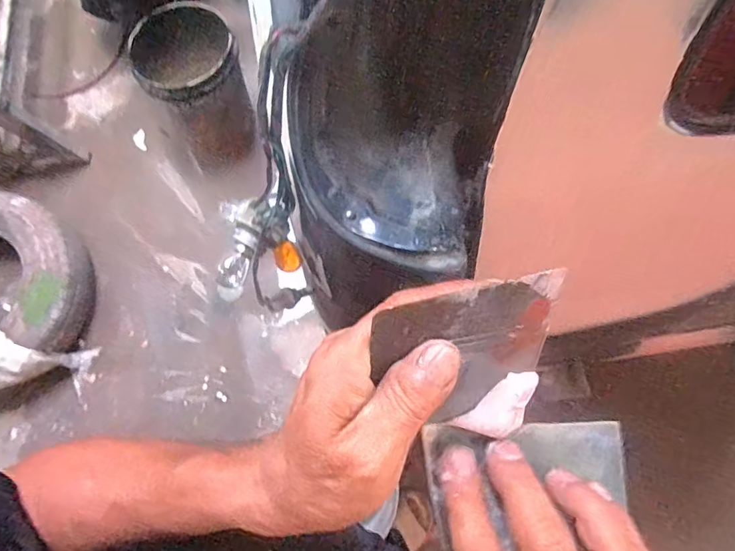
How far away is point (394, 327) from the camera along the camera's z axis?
0.204 meters

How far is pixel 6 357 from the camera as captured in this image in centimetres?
122.2

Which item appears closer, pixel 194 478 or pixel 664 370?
pixel 194 478

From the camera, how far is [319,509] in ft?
0.667

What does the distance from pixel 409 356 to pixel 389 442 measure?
0.038 metres

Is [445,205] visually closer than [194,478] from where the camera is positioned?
No

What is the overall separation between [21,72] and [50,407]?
128.9cm

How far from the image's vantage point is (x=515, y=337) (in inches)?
8.90

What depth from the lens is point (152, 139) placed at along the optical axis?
172.7 cm

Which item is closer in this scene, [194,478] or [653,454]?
[194,478]

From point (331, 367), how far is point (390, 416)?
0.107 feet

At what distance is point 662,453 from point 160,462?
3.506 ft

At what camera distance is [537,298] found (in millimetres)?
216

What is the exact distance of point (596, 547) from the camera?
0.216 m

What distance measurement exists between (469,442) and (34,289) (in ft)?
4.793

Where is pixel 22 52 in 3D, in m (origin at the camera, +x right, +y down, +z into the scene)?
(-1.372, -0.888, 1.791)

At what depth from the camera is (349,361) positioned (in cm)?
20.3

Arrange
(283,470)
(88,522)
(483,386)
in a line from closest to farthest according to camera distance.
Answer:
(283,470) < (483,386) < (88,522)

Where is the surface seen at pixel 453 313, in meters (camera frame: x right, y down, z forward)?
(0.038, 0.017, 0.209)

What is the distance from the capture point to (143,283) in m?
1.482

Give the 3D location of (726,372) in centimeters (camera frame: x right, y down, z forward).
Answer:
(68.0, 18.5, 92.8)

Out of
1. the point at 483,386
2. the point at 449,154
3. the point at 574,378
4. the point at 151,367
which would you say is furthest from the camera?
the point at 151,367

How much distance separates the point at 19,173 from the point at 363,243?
75.54 inches
